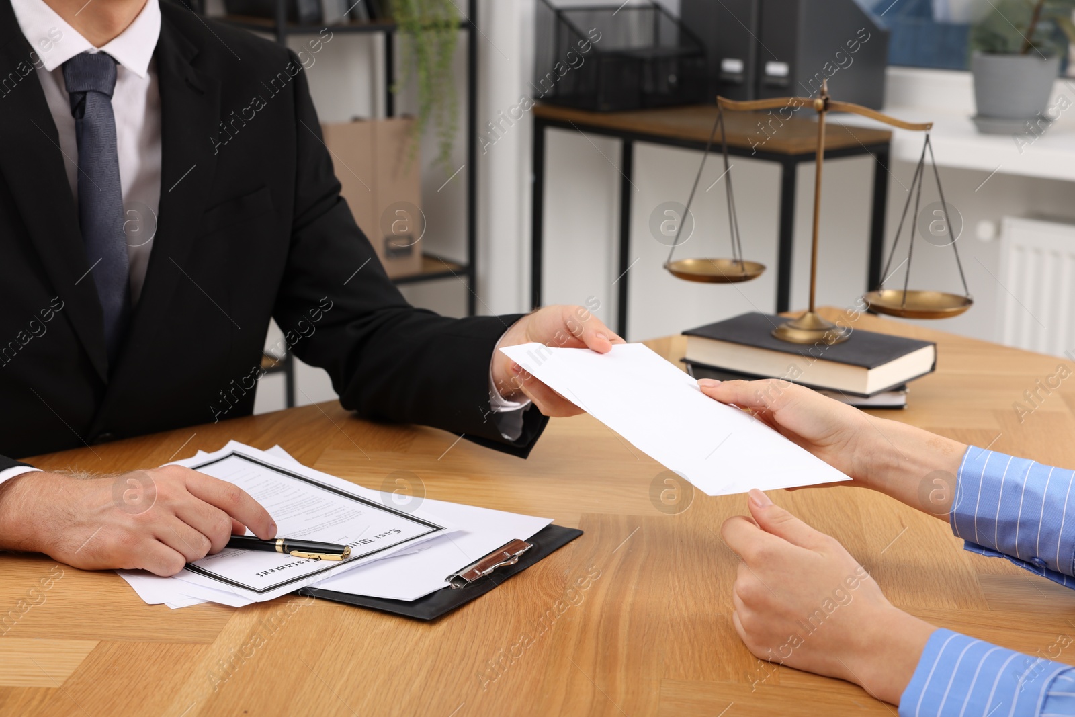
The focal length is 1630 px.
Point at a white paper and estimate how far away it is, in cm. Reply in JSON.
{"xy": [674, 417], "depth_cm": 109.2}
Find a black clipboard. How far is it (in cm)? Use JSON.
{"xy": [463, 593], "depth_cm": 103.5}
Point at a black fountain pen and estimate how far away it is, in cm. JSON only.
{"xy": [293, 547], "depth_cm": 107.2}
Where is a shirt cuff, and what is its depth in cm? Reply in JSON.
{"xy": [505, 408], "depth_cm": 128.1}
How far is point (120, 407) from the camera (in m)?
1.340
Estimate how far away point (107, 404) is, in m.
1.322
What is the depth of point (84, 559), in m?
1.057
